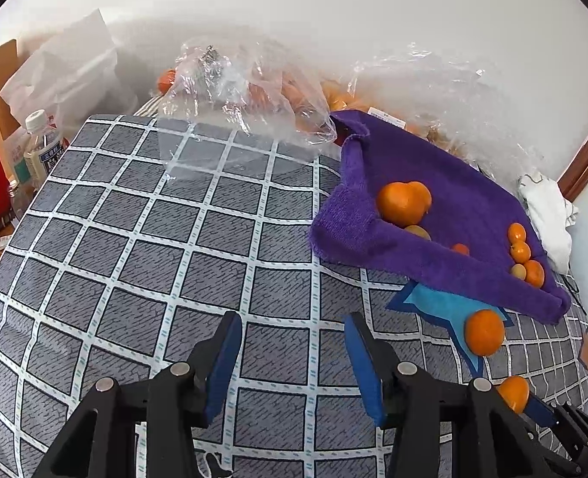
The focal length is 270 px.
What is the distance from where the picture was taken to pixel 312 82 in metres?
0.289

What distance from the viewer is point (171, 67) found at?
364mm

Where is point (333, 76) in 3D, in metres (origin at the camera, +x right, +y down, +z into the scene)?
(0.060, -0.246, 0.341)

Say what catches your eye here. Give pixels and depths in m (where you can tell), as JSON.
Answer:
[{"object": "plastic bottle", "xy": [42, 146]}, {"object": "towel", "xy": [448, 219], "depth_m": 0.267}]

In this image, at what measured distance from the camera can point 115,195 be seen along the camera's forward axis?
172mm

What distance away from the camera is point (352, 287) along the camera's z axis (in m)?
0.182

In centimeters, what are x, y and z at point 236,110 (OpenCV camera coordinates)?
(-5.8, -13.2, 24.3)

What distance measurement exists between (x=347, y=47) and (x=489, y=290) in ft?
1.301

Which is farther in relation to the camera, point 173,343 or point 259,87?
point 259,87

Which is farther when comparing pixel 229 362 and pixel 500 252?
pixel 500 252

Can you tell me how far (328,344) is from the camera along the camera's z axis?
14.4 cm

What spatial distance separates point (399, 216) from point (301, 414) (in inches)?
6.42

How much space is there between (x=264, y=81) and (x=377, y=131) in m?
0.152

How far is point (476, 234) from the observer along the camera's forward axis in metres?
0.270

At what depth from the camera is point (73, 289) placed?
11.9cm

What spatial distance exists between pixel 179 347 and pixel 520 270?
354mm

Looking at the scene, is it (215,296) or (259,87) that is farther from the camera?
(259,87)

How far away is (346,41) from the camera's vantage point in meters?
0.333
